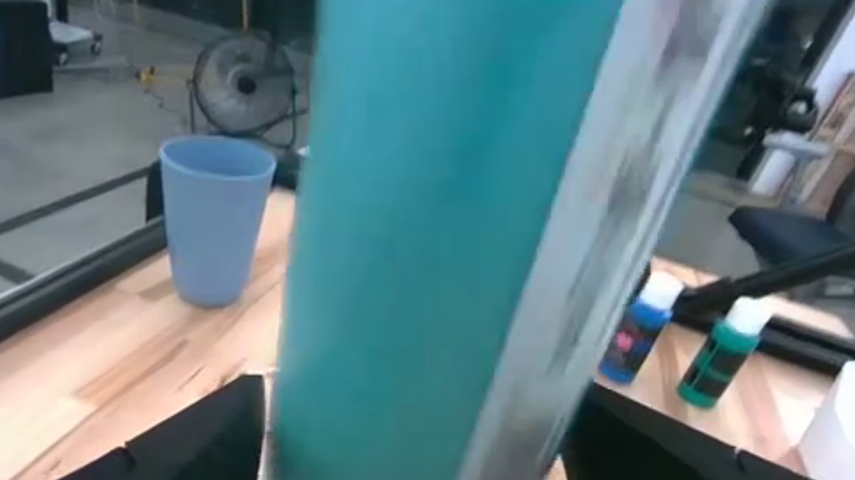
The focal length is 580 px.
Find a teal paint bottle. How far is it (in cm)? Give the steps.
Position in the image: (735, 333)
Edge pixels: (688, 402), (760, 301)
Span in pixels = sqrt((760 - 688)^2 + (402 - 301)^2) = 124 px
True span: about 10.4 cm
Distance from the camera = focal length * true span / span in pixels = 580 * 10.4 / 124 = 48.6 cm
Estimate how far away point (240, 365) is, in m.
0.429
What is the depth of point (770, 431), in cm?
49.5
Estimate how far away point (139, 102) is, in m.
3.539
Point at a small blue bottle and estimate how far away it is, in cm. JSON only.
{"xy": [647, 313], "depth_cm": 47.6}
